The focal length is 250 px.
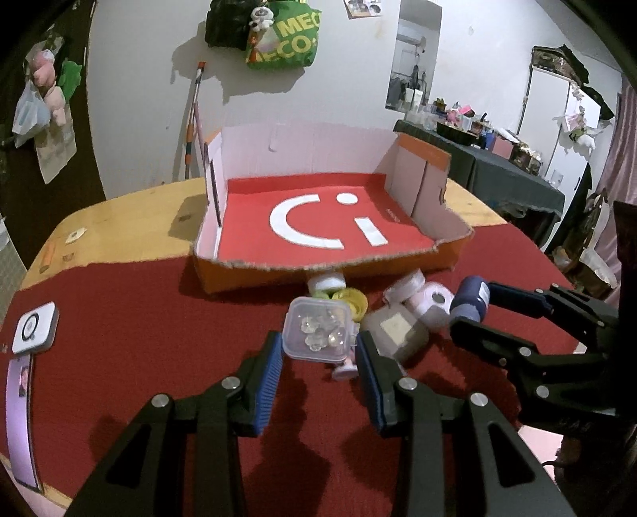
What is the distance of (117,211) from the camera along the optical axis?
1.072 ft

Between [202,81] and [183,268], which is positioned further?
[202,81]

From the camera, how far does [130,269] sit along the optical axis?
22.0 centimetres

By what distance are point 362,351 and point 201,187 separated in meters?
0.41

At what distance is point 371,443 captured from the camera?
127 mm

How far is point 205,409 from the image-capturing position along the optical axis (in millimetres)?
61

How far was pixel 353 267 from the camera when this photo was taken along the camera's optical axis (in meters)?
0.20

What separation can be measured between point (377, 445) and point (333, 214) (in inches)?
10.63

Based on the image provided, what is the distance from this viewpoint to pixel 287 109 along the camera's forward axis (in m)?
1.05

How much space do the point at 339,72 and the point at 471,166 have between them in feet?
2.58

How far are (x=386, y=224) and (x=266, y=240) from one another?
0.16m

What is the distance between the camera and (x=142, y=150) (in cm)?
109.5

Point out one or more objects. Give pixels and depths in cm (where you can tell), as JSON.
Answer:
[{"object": "red floor", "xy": [318, 222], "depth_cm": 30.1}, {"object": "grey-brown block", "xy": [396, 332], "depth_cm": 17.0}, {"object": "phone", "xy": [20, 421]}, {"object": "small clear plastic box", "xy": [318, 331]}, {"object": "bottle", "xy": [471, 298]}]

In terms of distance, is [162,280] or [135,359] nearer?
[135,359]

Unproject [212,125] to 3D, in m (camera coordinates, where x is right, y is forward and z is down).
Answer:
(-0.587, 1.070, -0.827)

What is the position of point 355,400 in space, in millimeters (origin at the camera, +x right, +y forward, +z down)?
(25, 150, 85)

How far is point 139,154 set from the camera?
111.0cm

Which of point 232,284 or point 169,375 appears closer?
point 169,375
